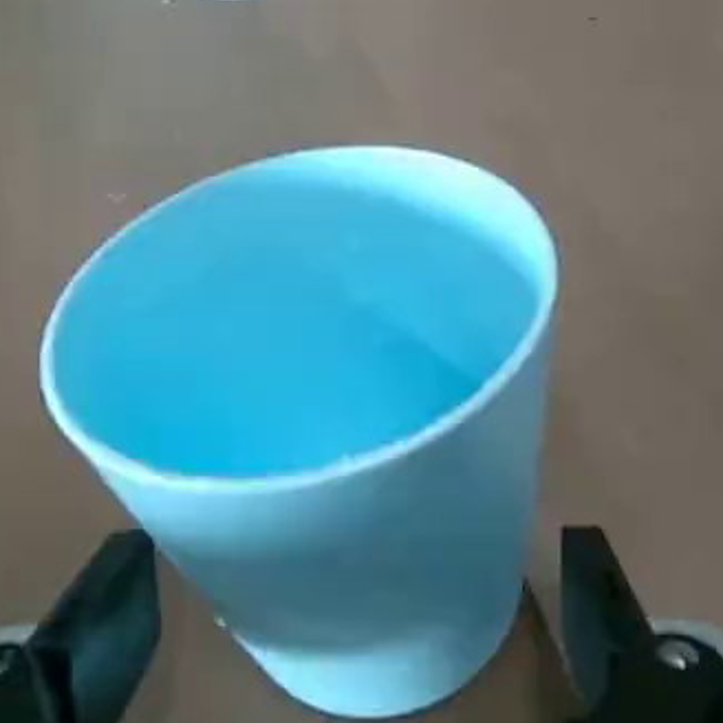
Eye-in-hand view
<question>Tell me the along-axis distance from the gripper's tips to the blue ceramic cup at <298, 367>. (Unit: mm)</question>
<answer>18 mm from the fingertips.</answer>
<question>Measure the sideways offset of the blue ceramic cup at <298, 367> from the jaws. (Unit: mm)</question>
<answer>About 14 mm to the left, I think.</answer>
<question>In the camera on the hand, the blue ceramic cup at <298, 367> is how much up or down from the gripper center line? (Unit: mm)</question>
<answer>Should be 30 mm up.</answer>
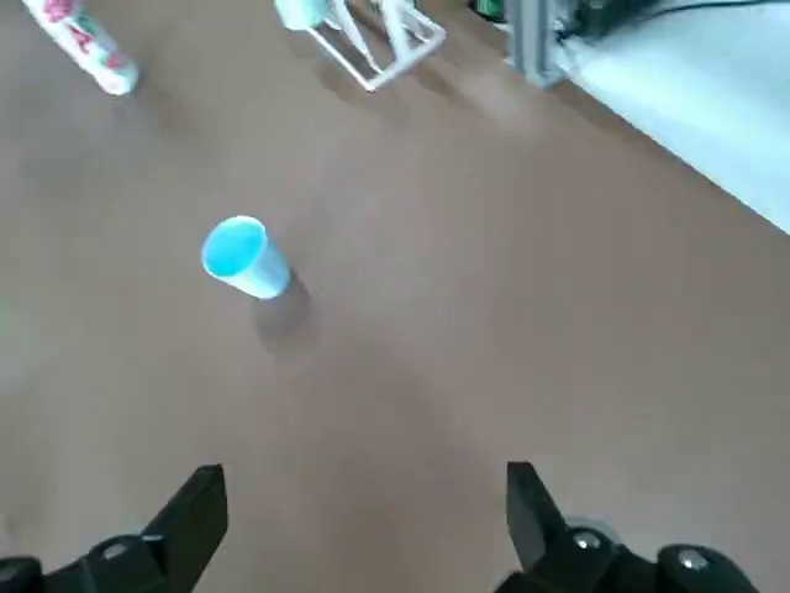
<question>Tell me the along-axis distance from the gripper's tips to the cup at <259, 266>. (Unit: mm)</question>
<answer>365 mm from the fingertips.</answer>
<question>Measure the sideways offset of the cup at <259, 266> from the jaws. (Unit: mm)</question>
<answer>About 140 mm to the left, I think.</answer>
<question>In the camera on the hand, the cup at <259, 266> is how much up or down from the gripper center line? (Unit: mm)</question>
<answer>Should be 47 mm up.</answer>
